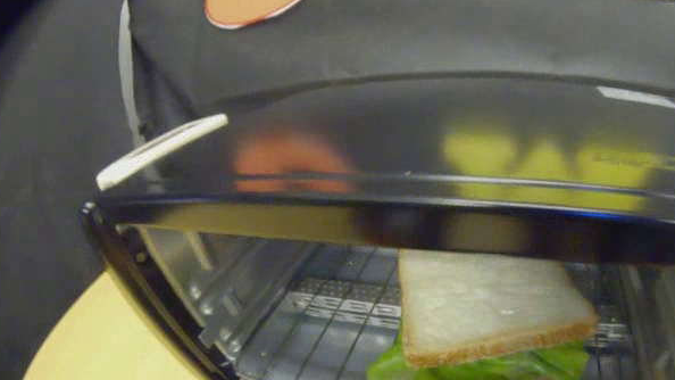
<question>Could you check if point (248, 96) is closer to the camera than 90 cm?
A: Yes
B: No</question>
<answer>A</answer>
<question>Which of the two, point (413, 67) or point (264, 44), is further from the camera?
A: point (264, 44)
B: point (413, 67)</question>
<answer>A</answer>
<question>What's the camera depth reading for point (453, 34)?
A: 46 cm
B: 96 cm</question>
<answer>A</answer>
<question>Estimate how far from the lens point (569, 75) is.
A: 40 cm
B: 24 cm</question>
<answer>A</answer>
